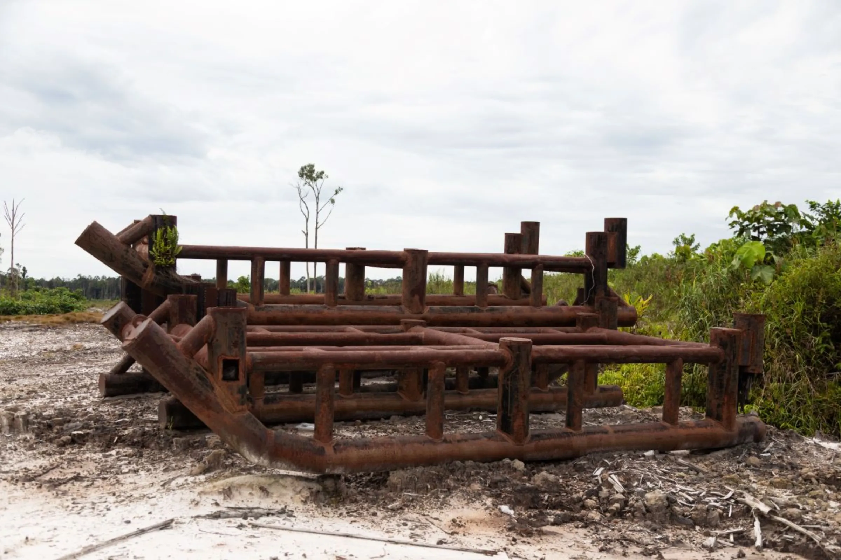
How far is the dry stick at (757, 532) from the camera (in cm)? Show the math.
Edge pixels: (753, 508), (756, 549)
Actual span ≈ 20.6 cm
Apparent span = √((756 - 753)² + (549 - 508)²) = 41 px
Focal length ≈ 750 px
Distance = focal length × actual span / apparent span = 750 × 20.6 / 41 = 376.8 cm
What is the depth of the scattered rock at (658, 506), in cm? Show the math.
Edge pixels: (658, 489), (658, 522)
Actual span ≈ 17.4 cm
Apparent span = 522 - 489 = 33 px
Distance = focal length × actual span / apparent span = 750 × 17.4 / 33 = 395.5 cm
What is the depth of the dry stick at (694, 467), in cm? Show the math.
Edge pixels: (676, 459), (707, 473)
Actual span ≈ 21.2 cm
Apparent span = √((707 - 676)² + (473 - 459)²) = 34 px
Distance = focal length × actual span / apparent span = 750 × 21.2 / 34 = 467.6 cm
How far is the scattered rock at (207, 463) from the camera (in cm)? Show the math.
Edge pixels: (192, 475), (222, 449)
Actual span ≈ 23.3 cm
Apparent span = √((222 - 192)² + (475 - 449)²) = 40 px
Distance = focal length × actual span / apparent span = 750 × 23.3 / 40 = 436.9 cm
